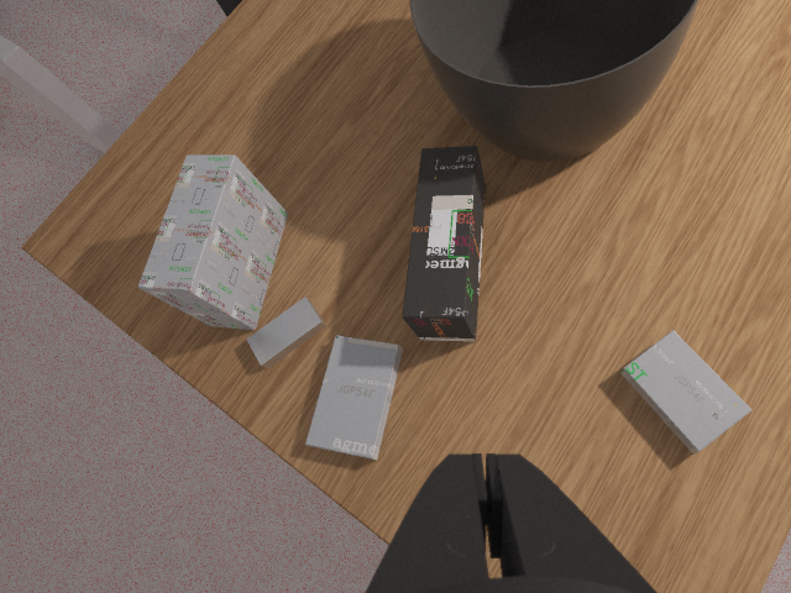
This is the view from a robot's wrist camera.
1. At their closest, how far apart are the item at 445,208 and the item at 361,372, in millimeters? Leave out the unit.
17
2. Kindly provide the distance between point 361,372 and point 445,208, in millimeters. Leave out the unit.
161
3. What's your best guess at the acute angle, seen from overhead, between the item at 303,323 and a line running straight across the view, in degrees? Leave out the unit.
33
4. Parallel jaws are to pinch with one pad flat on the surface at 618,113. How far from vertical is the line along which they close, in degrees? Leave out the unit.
79
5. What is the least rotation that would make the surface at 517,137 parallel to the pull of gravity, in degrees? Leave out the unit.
14
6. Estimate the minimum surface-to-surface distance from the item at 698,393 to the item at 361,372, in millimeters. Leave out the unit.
188
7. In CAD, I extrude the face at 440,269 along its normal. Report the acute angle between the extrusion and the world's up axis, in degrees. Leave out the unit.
0
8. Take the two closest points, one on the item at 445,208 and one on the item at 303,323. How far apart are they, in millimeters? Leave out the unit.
93
